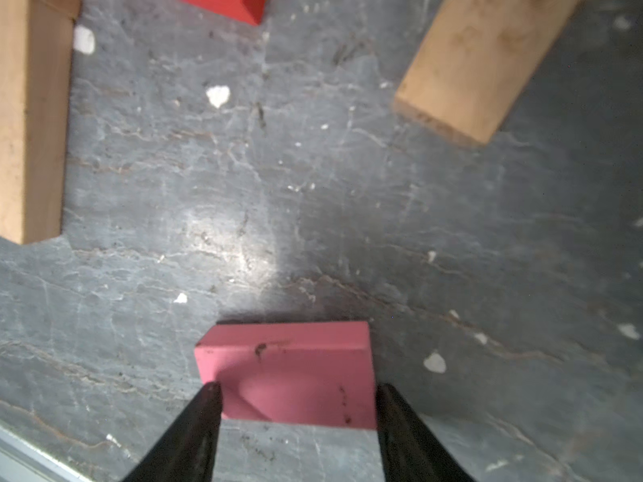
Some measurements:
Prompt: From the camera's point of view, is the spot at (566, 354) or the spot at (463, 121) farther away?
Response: the spot at (566, 354)

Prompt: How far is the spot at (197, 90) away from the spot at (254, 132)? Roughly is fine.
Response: approximately 22 mm

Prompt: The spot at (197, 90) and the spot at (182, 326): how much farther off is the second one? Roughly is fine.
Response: approximately 24 mm

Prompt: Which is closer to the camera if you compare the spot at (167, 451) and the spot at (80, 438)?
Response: the spot at (167, 451)

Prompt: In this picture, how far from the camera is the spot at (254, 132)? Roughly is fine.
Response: approximately 87 mm

